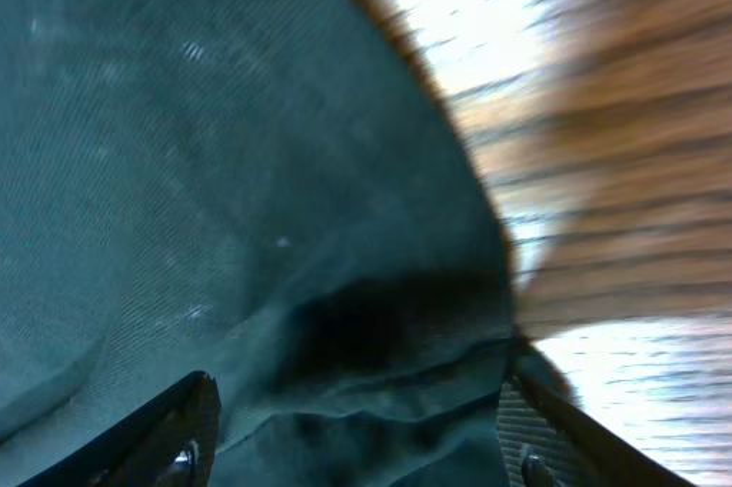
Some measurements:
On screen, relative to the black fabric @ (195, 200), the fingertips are lower.
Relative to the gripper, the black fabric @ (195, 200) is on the left.
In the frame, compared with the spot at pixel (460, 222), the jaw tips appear lower.
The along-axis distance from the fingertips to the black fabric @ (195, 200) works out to 27 mm.
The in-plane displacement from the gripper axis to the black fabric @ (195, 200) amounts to 37 mm to the left and 33 mm up.
